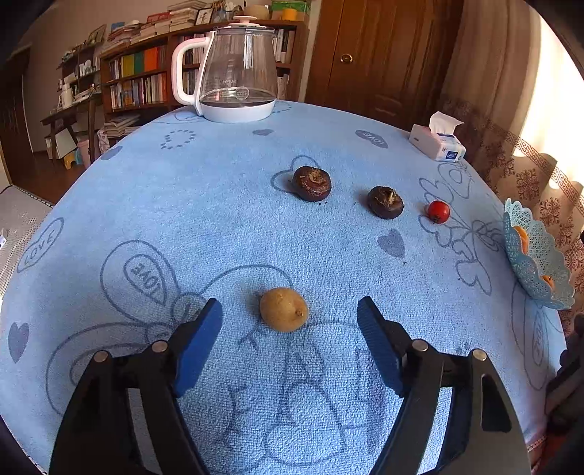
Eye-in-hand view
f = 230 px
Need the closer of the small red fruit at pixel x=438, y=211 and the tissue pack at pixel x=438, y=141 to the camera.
The small red fruit
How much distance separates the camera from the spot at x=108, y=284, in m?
0.121 metres
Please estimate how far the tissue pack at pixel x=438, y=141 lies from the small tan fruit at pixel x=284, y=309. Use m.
0.460 metres
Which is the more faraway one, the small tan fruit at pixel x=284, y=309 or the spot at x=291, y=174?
The spot at x=291, y=174
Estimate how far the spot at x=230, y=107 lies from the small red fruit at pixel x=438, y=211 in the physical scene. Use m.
0.348 metres
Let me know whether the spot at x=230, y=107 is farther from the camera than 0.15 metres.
Yes
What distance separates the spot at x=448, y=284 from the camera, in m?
0.172 metres
